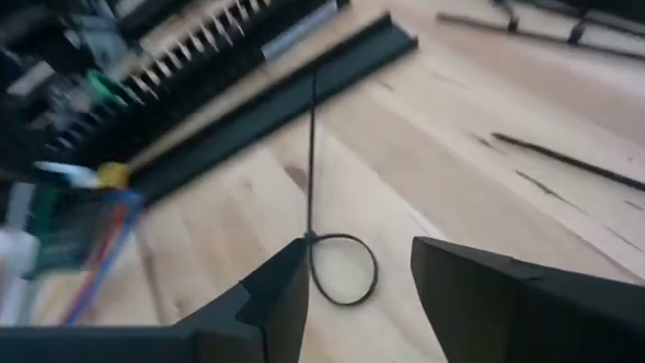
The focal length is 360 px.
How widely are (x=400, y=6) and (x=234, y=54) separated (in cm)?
16.1

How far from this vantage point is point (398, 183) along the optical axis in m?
0.222

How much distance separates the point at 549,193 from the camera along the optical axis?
0.184 m

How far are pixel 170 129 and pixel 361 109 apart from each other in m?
0.201

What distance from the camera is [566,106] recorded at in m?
0.206

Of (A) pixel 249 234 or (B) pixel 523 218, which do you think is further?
(A) pixel 249 234

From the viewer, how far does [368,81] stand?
0.930 feet

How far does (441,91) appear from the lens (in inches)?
9.81

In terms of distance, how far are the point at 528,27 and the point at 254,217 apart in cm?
23.5

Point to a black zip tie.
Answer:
[342, 269]

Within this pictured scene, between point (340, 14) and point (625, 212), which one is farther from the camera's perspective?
point (340, 14)

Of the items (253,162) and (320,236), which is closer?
(320,236)

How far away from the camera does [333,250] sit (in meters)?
0.215

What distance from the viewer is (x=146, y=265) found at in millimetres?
270

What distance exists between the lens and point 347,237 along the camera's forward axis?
8.47 inches

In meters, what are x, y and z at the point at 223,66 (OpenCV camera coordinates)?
(-0.096, -0.111, 0.347)

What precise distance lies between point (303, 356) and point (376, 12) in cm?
29.4

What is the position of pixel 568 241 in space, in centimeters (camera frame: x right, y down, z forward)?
(11.9, 2.9, 16.8)
